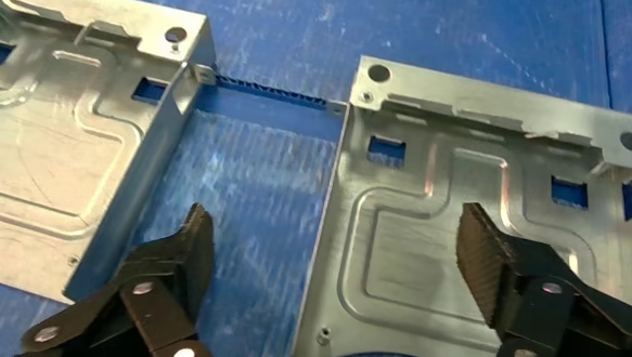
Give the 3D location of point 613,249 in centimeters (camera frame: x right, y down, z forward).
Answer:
(10.4, 2.5, 16.7)

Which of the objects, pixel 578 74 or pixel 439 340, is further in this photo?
pixel 578 74

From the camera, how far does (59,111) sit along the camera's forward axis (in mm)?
184

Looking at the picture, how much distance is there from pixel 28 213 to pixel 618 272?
0.206 m

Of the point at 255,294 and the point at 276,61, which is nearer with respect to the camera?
the point at 255,294

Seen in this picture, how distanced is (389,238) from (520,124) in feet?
0.201

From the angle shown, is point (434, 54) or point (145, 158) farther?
point (434, 54)

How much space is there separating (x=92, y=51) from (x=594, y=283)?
213 mm

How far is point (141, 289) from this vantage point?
0.344 ft

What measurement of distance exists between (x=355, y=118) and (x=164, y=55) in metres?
0.075

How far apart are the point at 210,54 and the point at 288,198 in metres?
0.070

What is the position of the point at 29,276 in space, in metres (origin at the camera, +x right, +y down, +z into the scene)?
(-0.095, 0.033, 0.153)

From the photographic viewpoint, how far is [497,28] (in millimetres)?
228

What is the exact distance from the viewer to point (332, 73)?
8.10 inches

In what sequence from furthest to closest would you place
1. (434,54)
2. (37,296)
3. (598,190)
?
(434,54)
(598,190)
(37,296)

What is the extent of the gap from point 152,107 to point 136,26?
0.101ft

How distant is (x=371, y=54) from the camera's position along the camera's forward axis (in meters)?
0.213

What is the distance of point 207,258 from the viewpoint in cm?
14.4

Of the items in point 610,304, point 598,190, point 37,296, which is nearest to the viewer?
point 610,304

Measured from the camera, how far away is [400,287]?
0.159m

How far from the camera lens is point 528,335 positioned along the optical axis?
90mm

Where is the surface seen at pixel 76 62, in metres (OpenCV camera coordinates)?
(-0.100, -0.049, 0.196)

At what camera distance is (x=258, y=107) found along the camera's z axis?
19.3 centimetres
